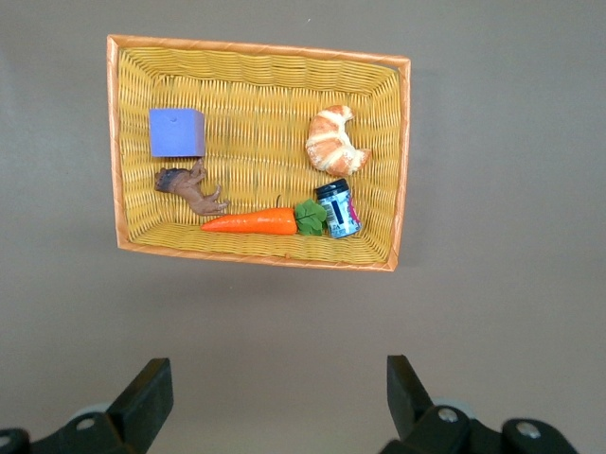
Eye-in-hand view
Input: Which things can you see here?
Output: A wicker basket, a blue-purple block, a brown animal figurine, a carrot, a croissant, a small jar with a black lid, and two black gripper fingers.
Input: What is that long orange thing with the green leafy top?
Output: It is a carrot.
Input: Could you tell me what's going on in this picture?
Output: A yellow wicker basket holding several small objects sits on a plain grey surface, with two dark gripper fingers at the bottom of the view.
Input: Range to the surface at column 306, row 25 (m)? Roughly is fine.
Output: The surface at column 306, row 25 sits about 0.52 m away.
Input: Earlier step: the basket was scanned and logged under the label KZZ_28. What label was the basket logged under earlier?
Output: KZZ_28
